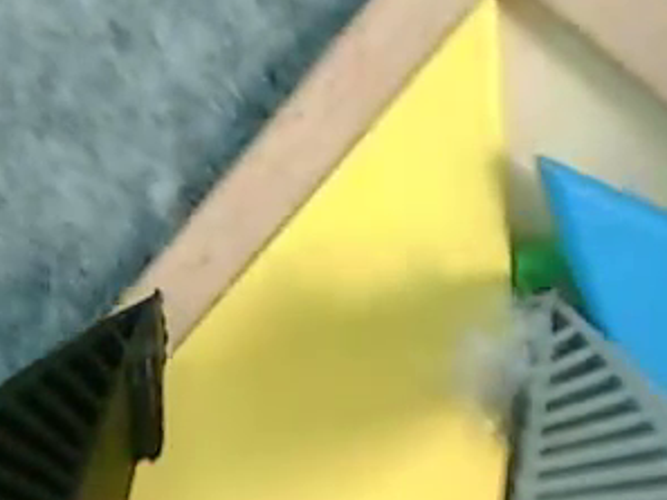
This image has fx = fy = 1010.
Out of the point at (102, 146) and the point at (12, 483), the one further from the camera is the point at (102, 146).
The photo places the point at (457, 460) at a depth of 13.9 centimeters.
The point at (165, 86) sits 13.3 centimeters from the camera.
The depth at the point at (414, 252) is 13.1 centimeters.
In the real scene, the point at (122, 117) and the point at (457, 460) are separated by 6.4 centimeters, point to point.
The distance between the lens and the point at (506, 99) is 13.1 centimeters.
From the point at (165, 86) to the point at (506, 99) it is 4.4 centimeters.
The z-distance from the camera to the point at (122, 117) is 13.5 centimeters.
